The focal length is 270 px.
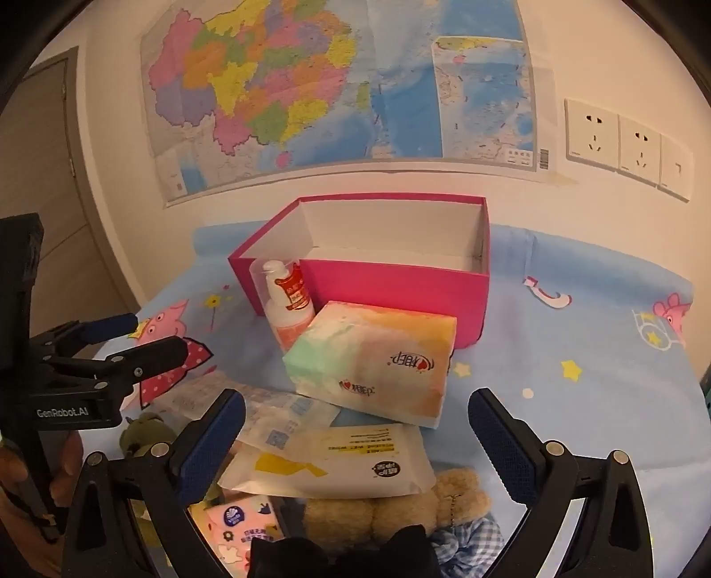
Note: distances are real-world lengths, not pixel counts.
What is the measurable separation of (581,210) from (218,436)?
1.473ft

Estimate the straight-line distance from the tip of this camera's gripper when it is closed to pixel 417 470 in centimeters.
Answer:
6.7

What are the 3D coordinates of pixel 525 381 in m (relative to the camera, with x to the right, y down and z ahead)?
(0.154, 0.063, 0.213)

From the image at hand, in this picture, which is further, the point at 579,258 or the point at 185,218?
the point at 185,218

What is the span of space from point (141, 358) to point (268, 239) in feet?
0.915

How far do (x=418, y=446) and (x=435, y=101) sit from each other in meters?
0.391

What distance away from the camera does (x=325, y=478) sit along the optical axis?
141 millimetres

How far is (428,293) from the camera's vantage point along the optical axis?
22.3 cm

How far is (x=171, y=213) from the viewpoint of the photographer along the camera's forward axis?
0.655 meters

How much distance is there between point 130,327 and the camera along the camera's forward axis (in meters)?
0.178

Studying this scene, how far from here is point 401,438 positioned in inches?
7.02

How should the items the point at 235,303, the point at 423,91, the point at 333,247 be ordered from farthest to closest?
the point at 333,247
the point at 235,303
the point at 423,91

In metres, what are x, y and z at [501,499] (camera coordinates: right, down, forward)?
(0.101, 0.131, 0.140)

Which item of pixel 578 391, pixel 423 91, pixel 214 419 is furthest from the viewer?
pixel 423 91

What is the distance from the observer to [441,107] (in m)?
0.276

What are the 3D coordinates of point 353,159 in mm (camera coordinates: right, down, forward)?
(-6, -237, 376)

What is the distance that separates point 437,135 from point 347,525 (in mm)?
422

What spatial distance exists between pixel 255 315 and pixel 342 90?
1.161 ft

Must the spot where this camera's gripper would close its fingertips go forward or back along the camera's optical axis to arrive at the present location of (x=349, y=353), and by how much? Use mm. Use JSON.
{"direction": "forward", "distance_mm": 75}

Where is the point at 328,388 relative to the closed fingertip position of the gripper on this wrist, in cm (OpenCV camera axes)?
(-2.4, 2.3, 8.2)

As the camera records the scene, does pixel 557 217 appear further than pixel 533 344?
Yes

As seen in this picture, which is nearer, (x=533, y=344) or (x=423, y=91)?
(x=533, y=344)

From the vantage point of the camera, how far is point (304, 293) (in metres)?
0.234

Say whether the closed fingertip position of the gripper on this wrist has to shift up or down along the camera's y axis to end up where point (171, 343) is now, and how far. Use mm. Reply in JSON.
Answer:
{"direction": "up", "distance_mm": 19}

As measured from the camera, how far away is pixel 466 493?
0.432 ft

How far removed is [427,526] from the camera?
0.373ft

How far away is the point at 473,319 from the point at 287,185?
40.0cm
